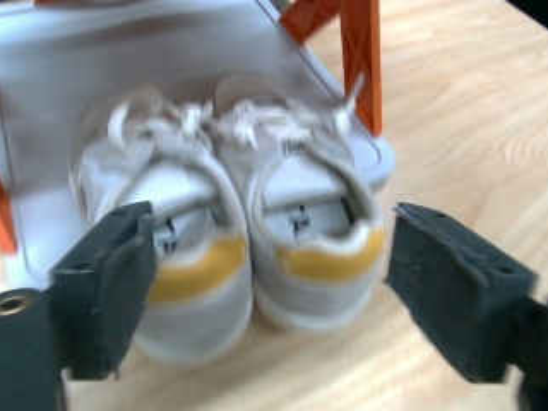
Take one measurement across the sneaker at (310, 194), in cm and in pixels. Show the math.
True size ≈ 5.5 cm
Edge pixels: (245, 212), (362, 181)
Size in the image = √((362 − 245)² + (212 − 181)²) = 121 px
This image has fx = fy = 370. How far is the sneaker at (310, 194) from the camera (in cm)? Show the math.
Distance = focal length × true size / size in the image = 370 × 5.5 / 121 = 16.8 cm
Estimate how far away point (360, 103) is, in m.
0.259
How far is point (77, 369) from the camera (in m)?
0.072
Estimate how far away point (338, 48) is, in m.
0.326
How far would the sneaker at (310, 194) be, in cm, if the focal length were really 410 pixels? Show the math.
Distance = focal length × true size / size in the image = 410 × 5.5 / 121 = 18.6 cm
